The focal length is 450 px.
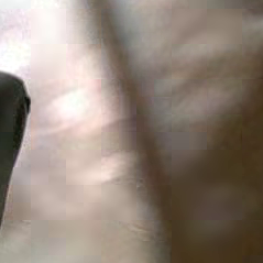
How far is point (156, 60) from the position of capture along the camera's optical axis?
0.517 ft

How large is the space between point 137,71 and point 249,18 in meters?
0.048

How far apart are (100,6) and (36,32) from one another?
0.082 ft

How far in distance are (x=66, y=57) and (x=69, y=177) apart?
43 mm

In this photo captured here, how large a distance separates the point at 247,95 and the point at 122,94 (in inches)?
1.77

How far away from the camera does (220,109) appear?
155 millimetres

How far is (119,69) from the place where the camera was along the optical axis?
15.6 cm

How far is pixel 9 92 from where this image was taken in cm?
9.4

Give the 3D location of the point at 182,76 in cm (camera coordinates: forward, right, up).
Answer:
(15.6, 1.8, 1.9)

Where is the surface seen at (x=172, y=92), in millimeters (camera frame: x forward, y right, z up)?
(155, 14, 13)

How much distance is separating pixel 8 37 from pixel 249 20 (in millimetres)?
89

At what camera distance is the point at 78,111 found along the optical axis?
0.484 feet

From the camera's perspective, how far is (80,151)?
0.146 m

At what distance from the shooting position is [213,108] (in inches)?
6.09

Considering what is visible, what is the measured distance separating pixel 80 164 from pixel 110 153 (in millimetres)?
10

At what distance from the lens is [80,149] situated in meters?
0.146

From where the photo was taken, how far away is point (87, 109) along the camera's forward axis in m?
0.150

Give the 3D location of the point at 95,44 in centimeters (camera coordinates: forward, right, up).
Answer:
(15.8, -1.3, 3.1)
